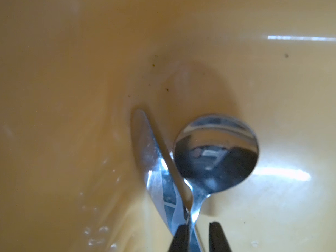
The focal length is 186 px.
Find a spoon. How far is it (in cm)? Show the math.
Location: (216, 149)
Edges: (178, 135), (229, 188)
Size in the image = √((229 − 178)² + (188 − 135)²) = 74 px
True size ≈ 3.1 cm
Depth = focal length × true size / size in the image = 186 × 3.1 / 74 = 7.8 cm
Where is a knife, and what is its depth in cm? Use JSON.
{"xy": [153, 161], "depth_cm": 8.4}
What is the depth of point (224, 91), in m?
0.075
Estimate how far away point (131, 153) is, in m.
0.084
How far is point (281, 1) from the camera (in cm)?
6.2
